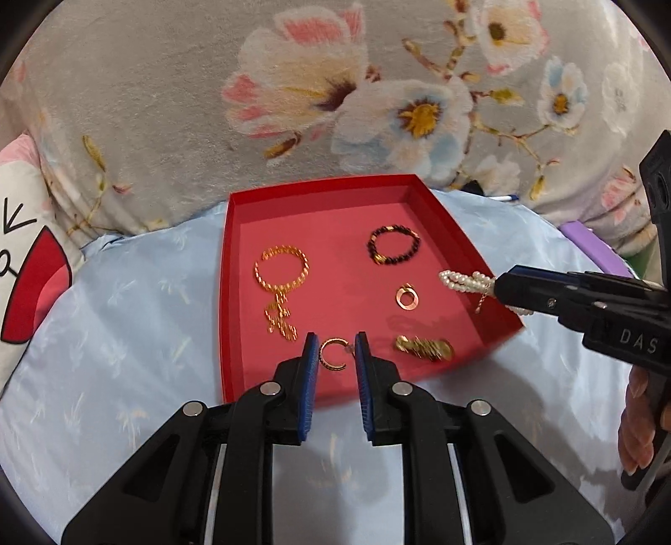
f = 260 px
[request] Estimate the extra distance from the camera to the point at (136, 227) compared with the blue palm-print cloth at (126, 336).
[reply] 13.7 cm
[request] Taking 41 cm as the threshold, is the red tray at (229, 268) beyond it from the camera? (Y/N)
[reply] N
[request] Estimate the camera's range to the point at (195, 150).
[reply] 28.2 cm
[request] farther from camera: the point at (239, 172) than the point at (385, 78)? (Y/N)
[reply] Y
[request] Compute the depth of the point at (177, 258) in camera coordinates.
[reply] 28.2 cm
